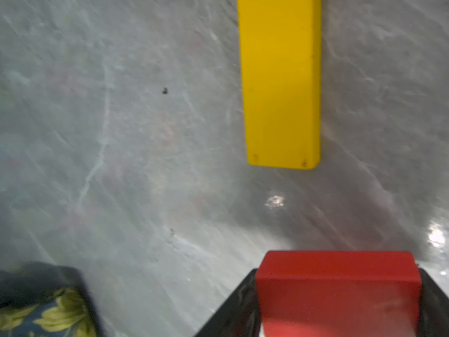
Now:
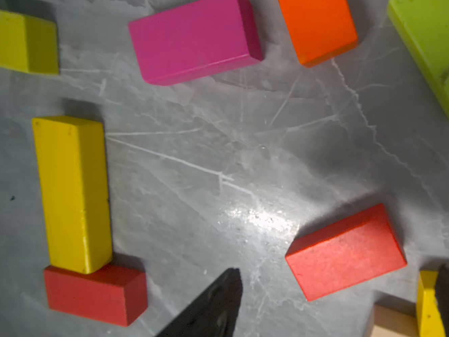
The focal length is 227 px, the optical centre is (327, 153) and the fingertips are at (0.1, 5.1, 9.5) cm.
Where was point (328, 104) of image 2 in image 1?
out of view
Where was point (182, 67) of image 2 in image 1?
out of view
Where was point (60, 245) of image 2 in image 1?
[265, 130]
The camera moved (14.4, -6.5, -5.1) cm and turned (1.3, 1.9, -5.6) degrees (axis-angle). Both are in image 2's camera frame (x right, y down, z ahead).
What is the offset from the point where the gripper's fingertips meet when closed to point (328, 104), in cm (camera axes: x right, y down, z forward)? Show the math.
Same point in image 1: out of view, so can't triangulate
Depth by eye ≈ 12.1 cm
Right of the camera ≈ 0.0 cm
Down from the camera ≈ -2.4 cm
Offset = (right, down, depth) - fingertips = (0.0, -2.4, 12.1) - (0.1, 5.1, 9.5) = (-0.1, -7.5, 2.6) cm
Between the fingers? no
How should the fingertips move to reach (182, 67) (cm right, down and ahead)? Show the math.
Same point in image 1: out of view, so can't triangulate
Depth by eye ≈ 11.4 cm
Right of the camera ≈ -7.4 cm
Down from the camera ≈ -4.0 cm
Offset = (right, down, depth) - fingertips = (-7.4, -4.0, 11.4) - (0.1, 5.1, 9.5) = (-7.5, -9.1, 1.9) cm
Between the fingers? no
